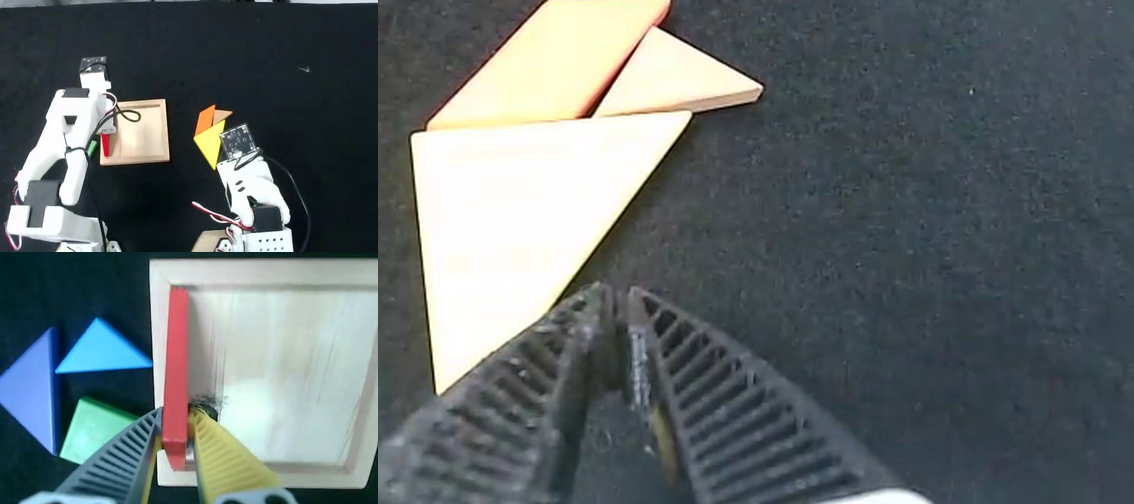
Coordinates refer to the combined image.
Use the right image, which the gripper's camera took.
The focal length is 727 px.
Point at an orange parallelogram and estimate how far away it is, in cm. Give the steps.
Location: (549, 61)
Edge pixels: (515, 32), (593, 107)
Size in the image = √((593 − 515)² + (107 − 32)²) = 108 px
Real size ≈ 2.8 cm
Distance from the camera = focal length × real size / size in the image = 727 × 2.8 / 108 = 18.8 cm
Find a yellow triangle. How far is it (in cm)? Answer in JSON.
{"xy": [525, 213], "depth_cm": 17.0}
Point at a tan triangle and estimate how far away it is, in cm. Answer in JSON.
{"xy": [677, 78], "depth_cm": 19.3}
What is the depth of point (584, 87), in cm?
18.7
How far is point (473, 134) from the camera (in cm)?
17.4
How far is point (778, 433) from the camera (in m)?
0.093
